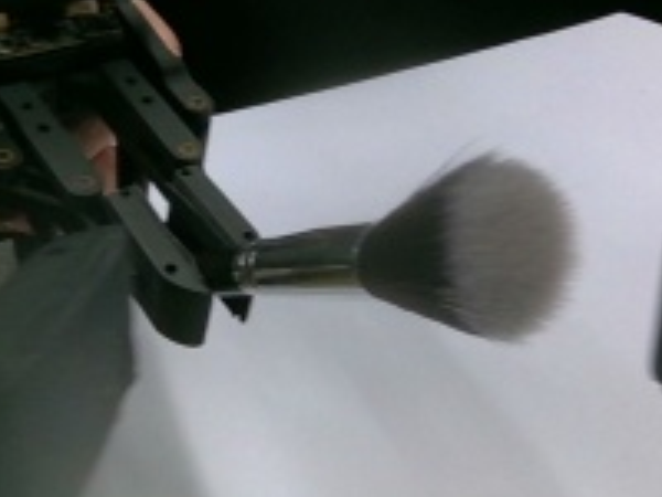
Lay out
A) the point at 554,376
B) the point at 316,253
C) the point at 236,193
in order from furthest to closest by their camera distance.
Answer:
1. the point at 236,193
2. the point at 554,376
3. the point at 316,253

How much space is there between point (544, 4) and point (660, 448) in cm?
92.4

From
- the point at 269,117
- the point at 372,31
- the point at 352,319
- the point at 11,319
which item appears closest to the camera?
the point at 11,319

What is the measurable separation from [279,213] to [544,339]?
0.571ft

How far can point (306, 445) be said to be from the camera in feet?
0.922

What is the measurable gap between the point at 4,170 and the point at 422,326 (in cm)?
19.7

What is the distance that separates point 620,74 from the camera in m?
0.511

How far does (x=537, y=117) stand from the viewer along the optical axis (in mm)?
475

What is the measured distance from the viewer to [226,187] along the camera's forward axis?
453 mm

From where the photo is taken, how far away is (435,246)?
0.104 metres

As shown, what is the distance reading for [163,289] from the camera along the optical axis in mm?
173

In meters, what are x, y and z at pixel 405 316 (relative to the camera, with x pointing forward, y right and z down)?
(0.333, 0.034, 0.031)

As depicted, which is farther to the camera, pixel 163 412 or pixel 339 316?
pixel 339 316

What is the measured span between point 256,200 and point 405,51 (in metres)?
0.653

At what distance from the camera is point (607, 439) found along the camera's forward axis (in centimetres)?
26.5

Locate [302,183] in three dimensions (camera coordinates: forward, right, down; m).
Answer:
(0.445, -0.017, -0.040)

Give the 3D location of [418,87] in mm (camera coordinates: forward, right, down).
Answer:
(540, 67, -122)

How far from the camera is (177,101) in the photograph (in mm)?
219

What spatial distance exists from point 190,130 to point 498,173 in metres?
0.140

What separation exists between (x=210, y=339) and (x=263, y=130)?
21.8 centimetres

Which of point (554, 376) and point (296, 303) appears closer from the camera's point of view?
point (554, 376)

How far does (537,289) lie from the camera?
0.330 feet

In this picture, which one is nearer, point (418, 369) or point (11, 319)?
point (11, 319)
